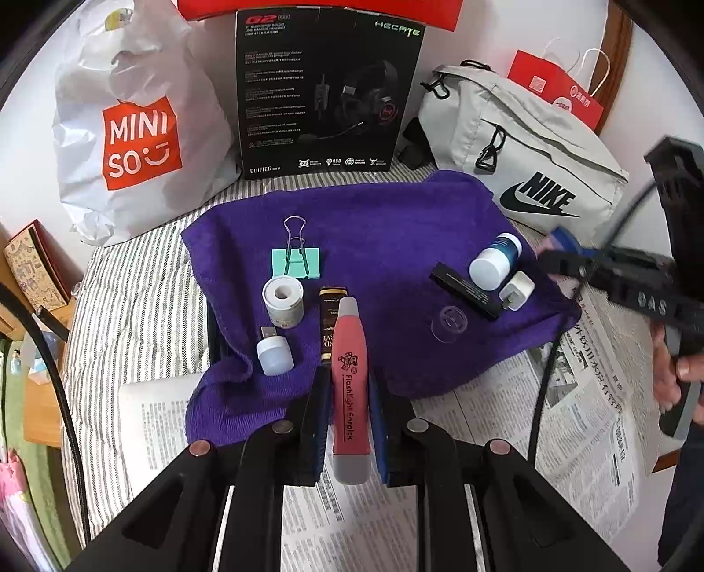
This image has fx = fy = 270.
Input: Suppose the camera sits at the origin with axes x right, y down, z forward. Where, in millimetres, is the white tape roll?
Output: (-49, -8, 196)
